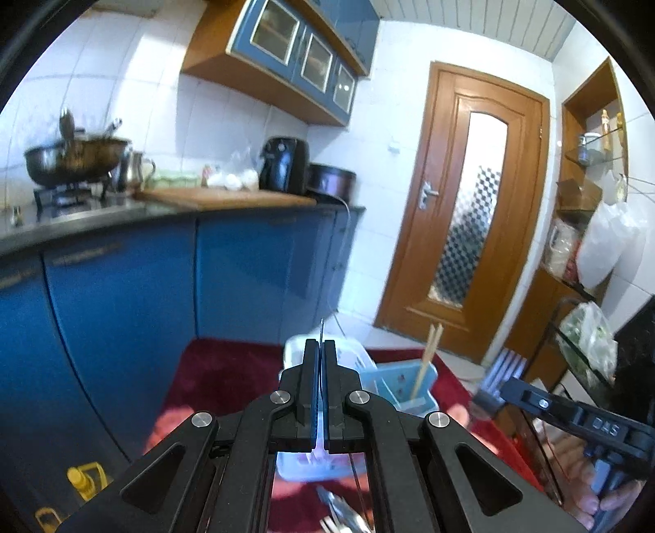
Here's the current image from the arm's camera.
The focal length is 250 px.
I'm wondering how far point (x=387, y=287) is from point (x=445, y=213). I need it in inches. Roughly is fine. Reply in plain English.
Point (x=445, y=213) and point (x=387, y=287) are 25 inches apart.
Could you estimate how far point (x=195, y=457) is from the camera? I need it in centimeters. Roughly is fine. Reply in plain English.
Point (x=195, y=457) has a depth from the camera of 5 centimeters.
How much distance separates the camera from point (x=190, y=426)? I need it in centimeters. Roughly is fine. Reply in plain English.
Point (x=190, y=426) lies at roughly 6 centimeters from the camera.
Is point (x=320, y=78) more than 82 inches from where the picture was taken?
no
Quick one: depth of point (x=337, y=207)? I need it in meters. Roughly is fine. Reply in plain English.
Along the camera's viewing axis, point (x=337, y=207) is 1.22 meters out.
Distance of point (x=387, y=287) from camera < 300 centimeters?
yes
